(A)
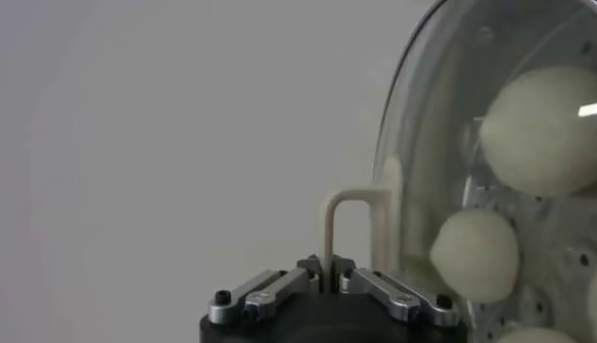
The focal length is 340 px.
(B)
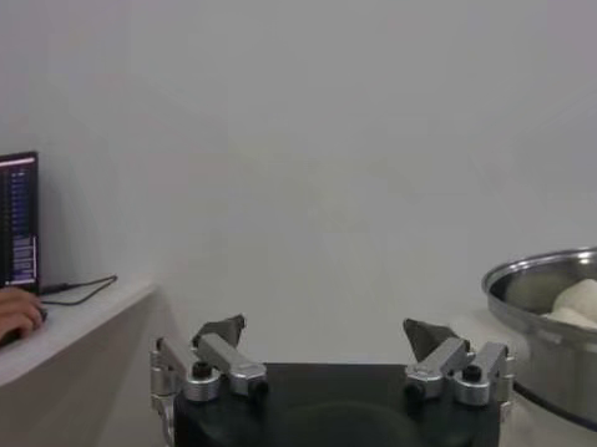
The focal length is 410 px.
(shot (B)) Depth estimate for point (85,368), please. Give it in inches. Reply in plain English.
Somewhere near 30.9 inches.

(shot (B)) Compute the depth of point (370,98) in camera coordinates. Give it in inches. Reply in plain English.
I'd estimate 26.2 inches.

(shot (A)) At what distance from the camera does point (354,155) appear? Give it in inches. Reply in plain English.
19.6 inches.

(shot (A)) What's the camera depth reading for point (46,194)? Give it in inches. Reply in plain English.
About 19.8 inches.

